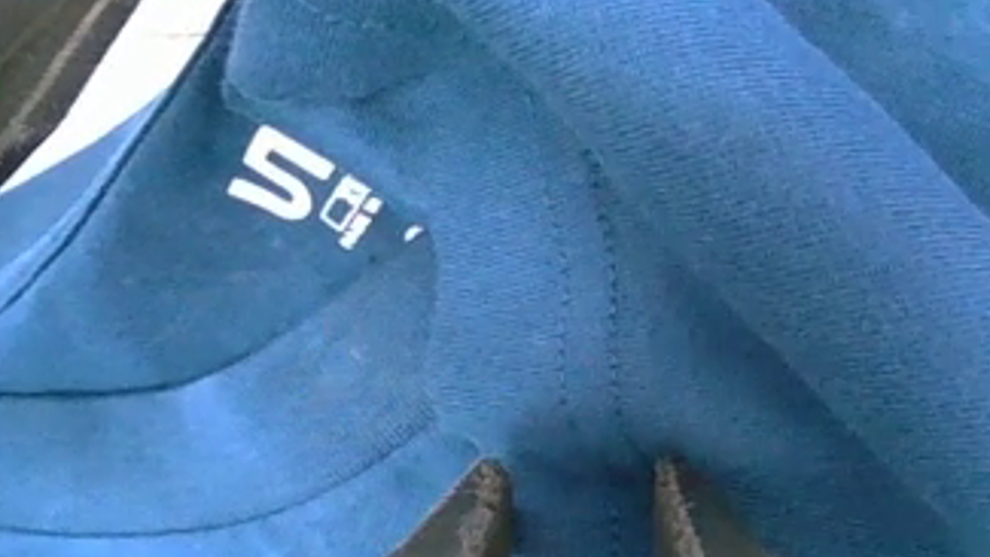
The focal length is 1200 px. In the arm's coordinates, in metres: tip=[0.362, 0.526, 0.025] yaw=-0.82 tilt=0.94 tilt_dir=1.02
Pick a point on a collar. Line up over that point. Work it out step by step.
Collar: pixel (74, 458)
Going straight down, the gripper lands at: (580, 486)
Gap right in the image ~ -0.068 m
Gap up in the image ~ 0.002 m
Image right, in the arm's axes = (cos(yaw), sin(yaw)) = (cos(-0.82), sin(-0.82)) = (0.682, -0.731)
Image up, in the arm's axes = (-sin(yaw), cos(yaw)) = (0.731, 0.682)
Move = gap right * image right + gap up * image up = -0.068 * (0.682, -0.731) + 0.002 * (0.731, 0.682) = (-0.045, 0.051) m
Goal = tip + move = (0.362, 0.526) + (-0.045, 0.051) = (0.317, 0.577) m
Length of the move = sqrt((-0.045)**2 + 0.051**2) = 0.068 m
Lined up to begin with (within 0.02 m)? 0.068 >= 0.02, so no
